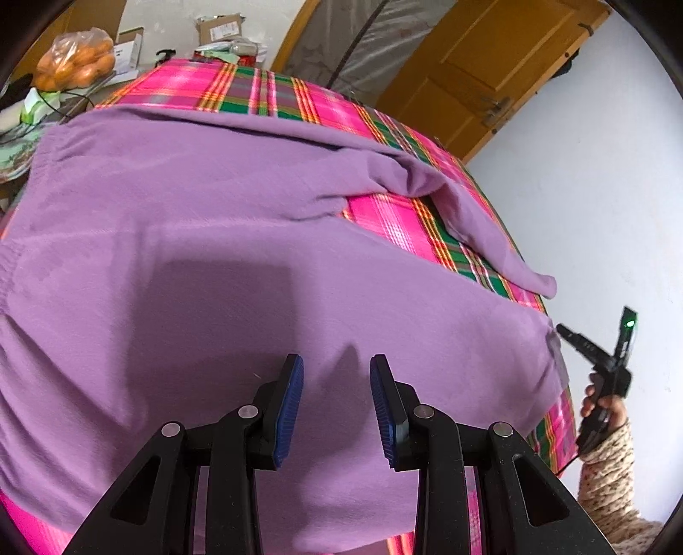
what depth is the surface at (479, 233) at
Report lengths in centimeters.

29

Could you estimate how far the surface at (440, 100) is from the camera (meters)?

1.04

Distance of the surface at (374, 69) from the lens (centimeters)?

132

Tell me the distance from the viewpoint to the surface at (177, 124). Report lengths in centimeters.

18

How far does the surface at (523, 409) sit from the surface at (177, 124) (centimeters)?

46

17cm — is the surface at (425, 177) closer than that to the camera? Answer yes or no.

no

